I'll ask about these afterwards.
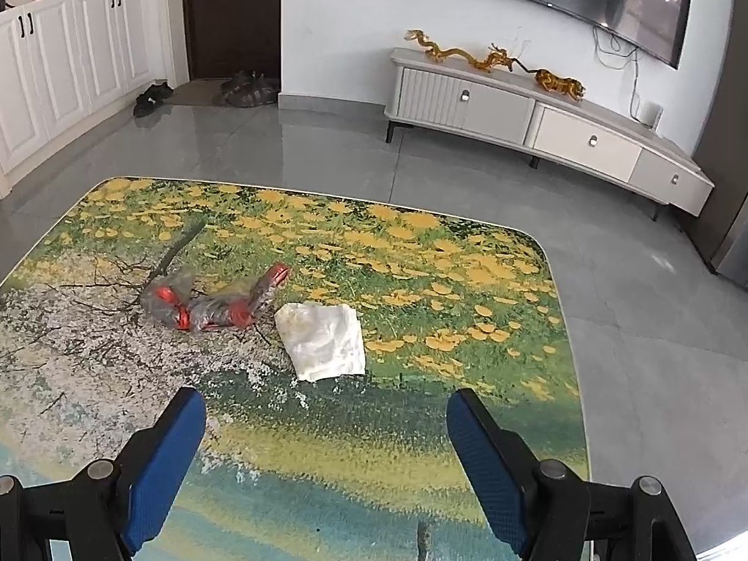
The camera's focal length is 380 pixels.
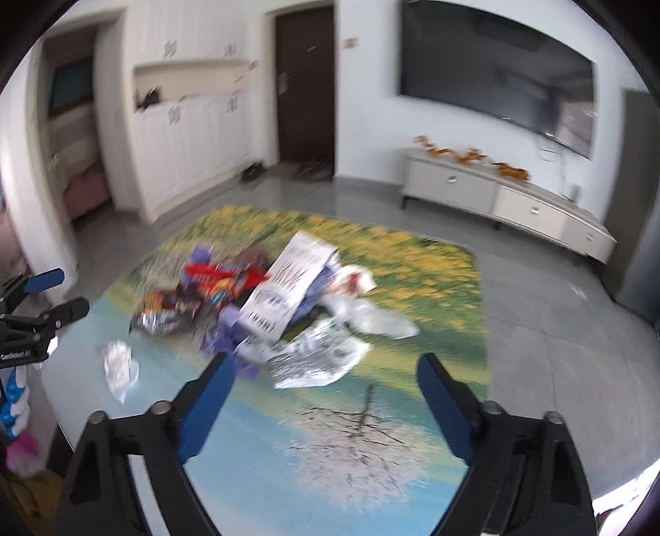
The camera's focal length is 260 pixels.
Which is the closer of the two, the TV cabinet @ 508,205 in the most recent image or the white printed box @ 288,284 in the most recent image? white printed box
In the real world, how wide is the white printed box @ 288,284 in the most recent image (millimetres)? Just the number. 51
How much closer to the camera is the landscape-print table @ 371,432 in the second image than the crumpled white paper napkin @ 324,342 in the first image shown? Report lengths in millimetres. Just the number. 76
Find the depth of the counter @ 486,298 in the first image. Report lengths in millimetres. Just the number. 327
